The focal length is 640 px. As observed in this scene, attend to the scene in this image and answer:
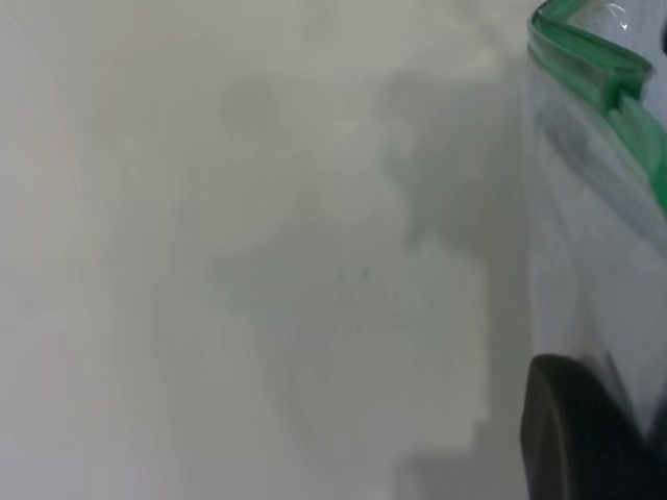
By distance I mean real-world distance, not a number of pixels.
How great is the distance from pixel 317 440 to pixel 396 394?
1.59 inches

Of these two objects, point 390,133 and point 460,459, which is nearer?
point 460,459

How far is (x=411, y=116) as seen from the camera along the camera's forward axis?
327 mm

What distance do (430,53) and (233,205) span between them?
0.429 ft

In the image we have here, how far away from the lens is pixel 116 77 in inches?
14.72

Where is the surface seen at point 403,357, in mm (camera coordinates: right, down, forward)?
(28, 45, 285)

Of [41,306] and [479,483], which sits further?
[41,306]

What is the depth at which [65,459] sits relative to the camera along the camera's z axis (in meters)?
0.30

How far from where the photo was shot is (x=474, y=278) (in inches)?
11.51

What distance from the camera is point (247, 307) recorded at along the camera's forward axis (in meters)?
0.31

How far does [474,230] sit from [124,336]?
0.586 ft

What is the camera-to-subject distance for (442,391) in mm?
275

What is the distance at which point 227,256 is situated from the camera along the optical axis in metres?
0.32

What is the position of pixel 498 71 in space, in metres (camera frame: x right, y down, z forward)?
(0.080, -0.095, 0.326)

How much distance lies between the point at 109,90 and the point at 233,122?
0.08 m

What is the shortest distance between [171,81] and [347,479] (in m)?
0.24

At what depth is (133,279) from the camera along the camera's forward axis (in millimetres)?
327

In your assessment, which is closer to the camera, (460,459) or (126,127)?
(460,459)

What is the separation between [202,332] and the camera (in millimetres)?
310

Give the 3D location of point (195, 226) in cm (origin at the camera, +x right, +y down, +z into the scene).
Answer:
(-7.5, -1.6, 33.1)
